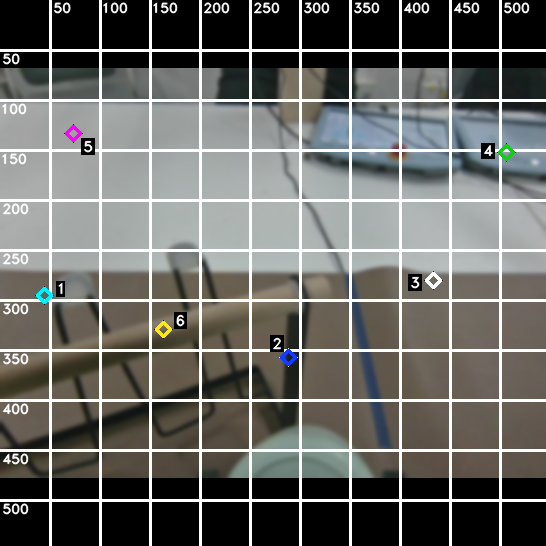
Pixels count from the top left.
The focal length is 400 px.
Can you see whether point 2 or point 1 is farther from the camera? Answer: Farther: point 1
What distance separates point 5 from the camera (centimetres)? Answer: 88.6 cm.
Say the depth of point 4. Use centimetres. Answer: Roughly 82.0 cm from the viewpoint.
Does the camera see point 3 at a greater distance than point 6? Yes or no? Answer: yes
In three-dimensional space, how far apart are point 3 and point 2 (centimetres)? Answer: Looks like 27.5 cm.
